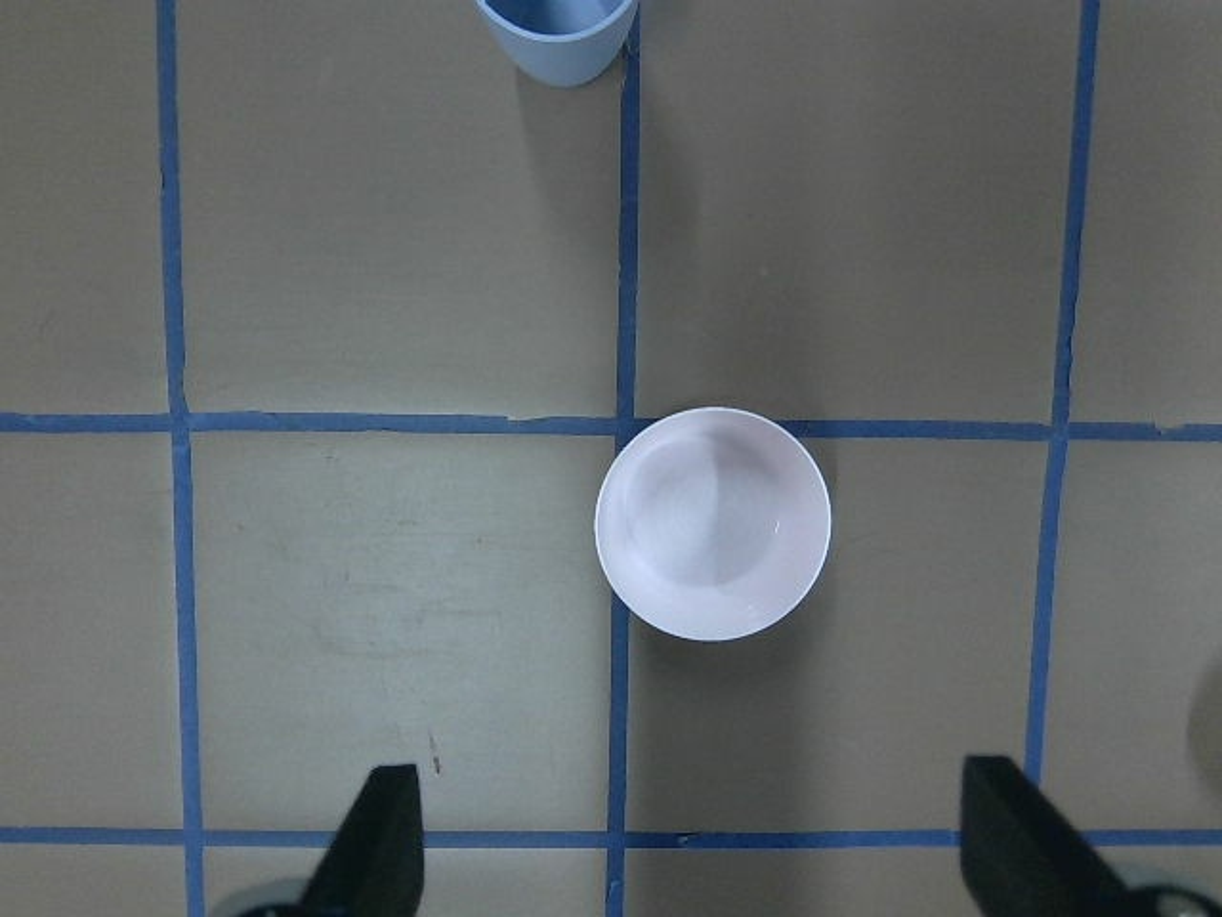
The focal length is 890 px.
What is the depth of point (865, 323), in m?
0.477
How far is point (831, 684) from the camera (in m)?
0.502
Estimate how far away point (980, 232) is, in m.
0.471
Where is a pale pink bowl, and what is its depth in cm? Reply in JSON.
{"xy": [715, 524], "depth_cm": 48.7}
